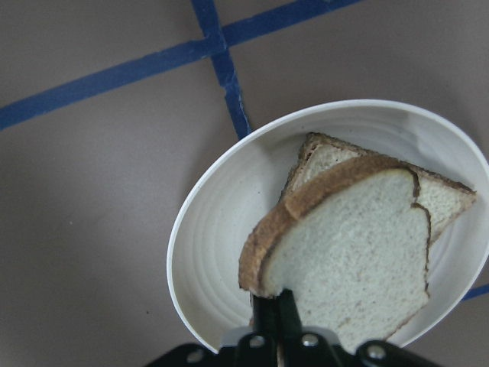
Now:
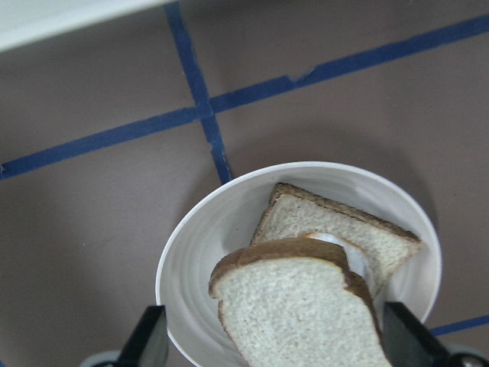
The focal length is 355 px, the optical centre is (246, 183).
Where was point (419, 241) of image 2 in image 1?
[473, 193]
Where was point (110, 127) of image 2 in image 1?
[95, 70]
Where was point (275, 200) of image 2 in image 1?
[310, 153]
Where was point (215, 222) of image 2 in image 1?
[232, 185]
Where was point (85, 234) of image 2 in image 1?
[73, 210]
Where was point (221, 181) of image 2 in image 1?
[238, 135]
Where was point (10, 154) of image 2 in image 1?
out of view
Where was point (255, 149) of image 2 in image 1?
[279, 92]
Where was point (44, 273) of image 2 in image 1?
[26, 261]
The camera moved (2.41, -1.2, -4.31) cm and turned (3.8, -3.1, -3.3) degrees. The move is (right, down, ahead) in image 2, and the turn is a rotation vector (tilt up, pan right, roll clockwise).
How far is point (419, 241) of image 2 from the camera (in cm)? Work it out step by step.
Same point in image 1: (473, 193)
Lens distortion: small
Corrected for the turn = (473, 193) rotated by (-3.8, 3.1, 3.3) degrees = (501, 232)
Disparity in x = 501 − 419 = 82 px
Pixels from centre = 501 − 246 = 255 px
Depth = (focal length × move right − pixels from centre × move ahead) / disparity = (355 × 2.41 − 255 × (-4.31)) / 82 = (855.55 − (-1099.05)) / 82 = 1954.6 / 82 = 23.8 cm
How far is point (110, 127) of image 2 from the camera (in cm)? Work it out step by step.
Same point in image 1: (95, 70)
Lens distortion: small
Corrected for the turn = (95, 70) rotated by (-3.8, 3.1, 3.3) degrees = (126, 90)
Disparity in y = 90 − 127 = -37 px
Pixels from centre = 90 − 183 = -93 px
Depth = (focal length × move down − pixels from centre × move ahead) / disparity = (355 × (-1.2) − (-93) × (-4.31)) / (-37) = (-426 − 400.83) / (-37) = -826.83 / (-37) = 22.3 cm
